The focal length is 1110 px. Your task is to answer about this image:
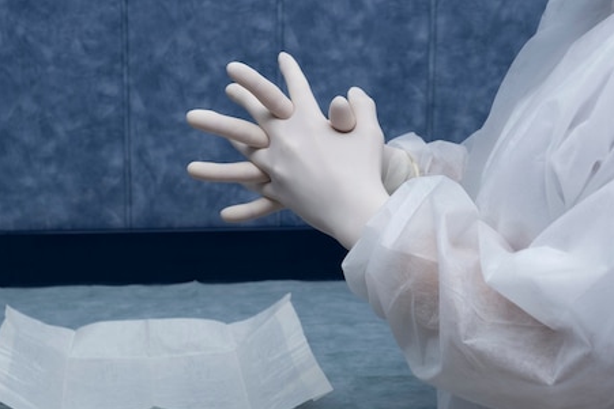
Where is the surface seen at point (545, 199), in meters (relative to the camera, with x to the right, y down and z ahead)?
(0.20, 0.00, 0.92)

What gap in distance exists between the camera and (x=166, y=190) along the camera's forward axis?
76.9 inches

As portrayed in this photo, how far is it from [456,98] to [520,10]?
192 millimetres

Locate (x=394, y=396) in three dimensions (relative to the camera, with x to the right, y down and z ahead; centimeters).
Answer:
(11, 24, 139)

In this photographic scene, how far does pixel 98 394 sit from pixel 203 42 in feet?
2.55

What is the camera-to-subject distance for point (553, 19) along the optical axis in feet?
3.90

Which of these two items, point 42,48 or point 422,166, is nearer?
point 422,166

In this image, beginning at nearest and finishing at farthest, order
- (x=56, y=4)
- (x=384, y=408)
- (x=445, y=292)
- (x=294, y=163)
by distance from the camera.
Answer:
(x=445, y=292)
(x=294, y=163)
(x=384, y=408)
(x=56, y=4)

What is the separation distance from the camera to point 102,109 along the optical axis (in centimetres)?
191

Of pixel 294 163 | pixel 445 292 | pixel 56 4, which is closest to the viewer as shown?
pixel 445 292

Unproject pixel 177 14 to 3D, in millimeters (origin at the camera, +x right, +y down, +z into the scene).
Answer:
(-221, -326, 1897)

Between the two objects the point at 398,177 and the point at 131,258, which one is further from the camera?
the point at 131,258

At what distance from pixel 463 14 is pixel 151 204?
2.12 ft

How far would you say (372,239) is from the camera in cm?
94

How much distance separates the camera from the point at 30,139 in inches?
74.6

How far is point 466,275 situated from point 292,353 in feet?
1.75

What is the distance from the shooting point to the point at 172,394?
52.7 inches

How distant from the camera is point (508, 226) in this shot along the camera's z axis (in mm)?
950

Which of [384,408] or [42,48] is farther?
[42,48]

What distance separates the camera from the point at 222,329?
5.14 ft

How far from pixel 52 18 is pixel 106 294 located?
47 centimetres

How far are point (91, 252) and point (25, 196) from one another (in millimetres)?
154

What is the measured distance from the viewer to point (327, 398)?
4.50 ft
